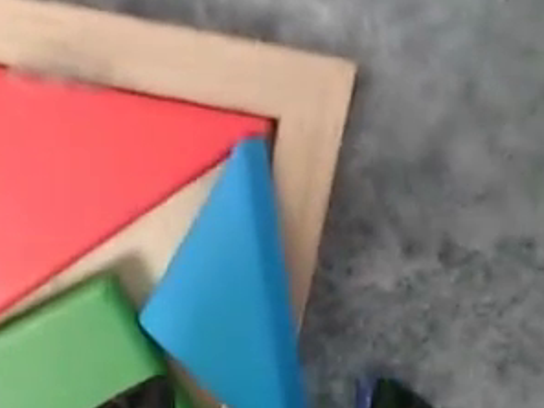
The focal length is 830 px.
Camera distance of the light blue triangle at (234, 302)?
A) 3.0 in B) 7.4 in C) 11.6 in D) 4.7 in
D
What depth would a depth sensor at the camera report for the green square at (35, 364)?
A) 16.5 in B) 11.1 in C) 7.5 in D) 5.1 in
D
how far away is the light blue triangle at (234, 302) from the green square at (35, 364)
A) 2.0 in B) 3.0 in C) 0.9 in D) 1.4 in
D
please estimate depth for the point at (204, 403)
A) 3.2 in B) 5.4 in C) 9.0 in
B
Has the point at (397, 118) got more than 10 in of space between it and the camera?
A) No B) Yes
A
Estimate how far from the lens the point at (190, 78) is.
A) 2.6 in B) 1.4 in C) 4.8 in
C
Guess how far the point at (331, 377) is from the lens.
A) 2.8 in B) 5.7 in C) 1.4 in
B
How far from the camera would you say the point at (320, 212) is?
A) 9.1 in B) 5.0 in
B
